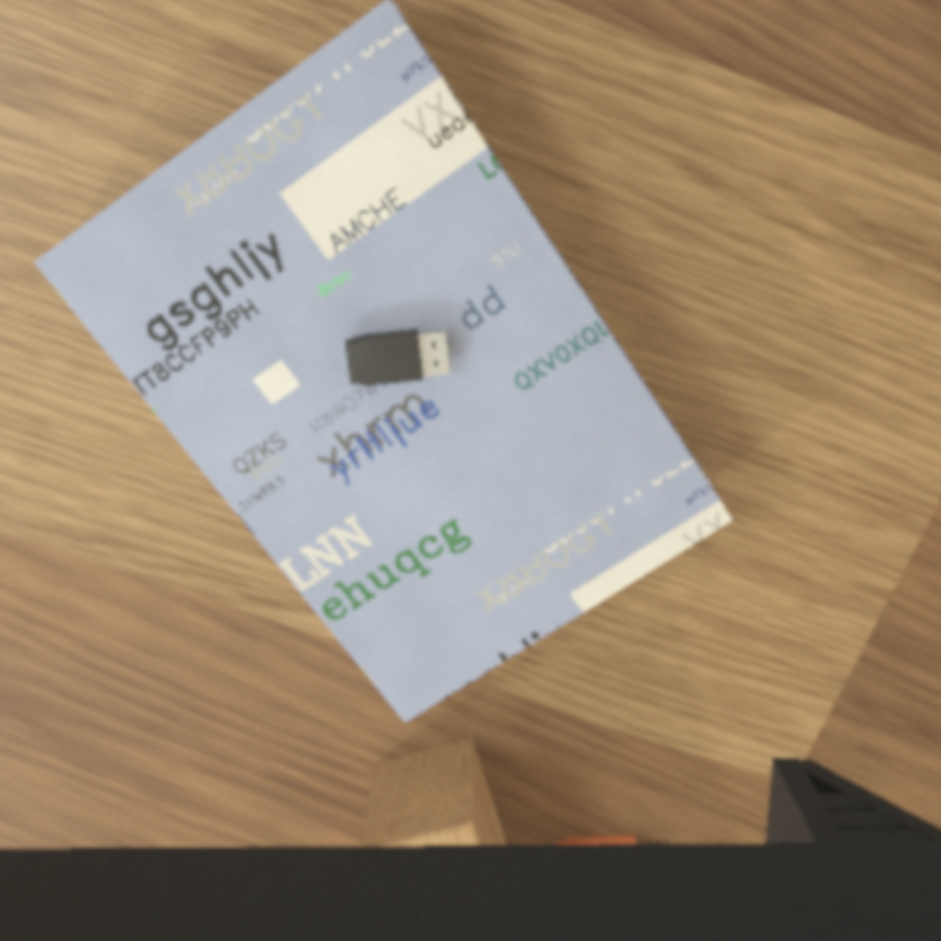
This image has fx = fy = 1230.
viewer distance to the book (inches) = 16.6
viewer distance to the plug at (396, 355) (inches) = 15.7
viewer distance to the spot at (433, 768) (inches) = 19.1
